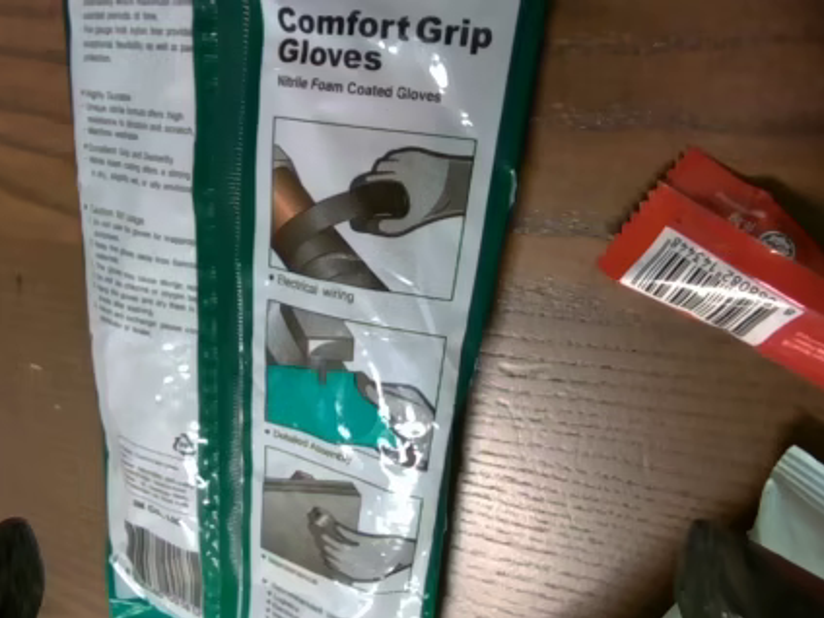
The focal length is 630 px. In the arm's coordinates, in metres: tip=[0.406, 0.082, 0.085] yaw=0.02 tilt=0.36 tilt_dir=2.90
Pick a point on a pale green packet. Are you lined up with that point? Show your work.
Pale green packet: at (821, 525)
Going straight down, the gripper lands at: (457, 389)
Error right in the picture ≈ 0.088 m
Error up in the picture ≈ -0.024 m
Picture right, in the arm's axes = (cos(yaw), sin(yaw)) = (cos(0.02), sin(0.02)) = (1.000, 0.020)
Picture up, in the arm's axes = (-sin(yaw), cos(yaw)) = (-0.020, 1.000)
Move = error right × picture right + error up × picture up = 0.088 × (1.000, 0.020) + (-0.024) × (-0.020, 1.000) = (0.088, -0.022) m
New position = tip + move = (0.406, 0.082) + (0.088, -0.022) = (0.494, 0.060) m
Distance to move = √(0.088² + (-0.022)²) = 0.091 m
Lined up (within 0.02 m)? 0.091 ≥ 0.02, so no
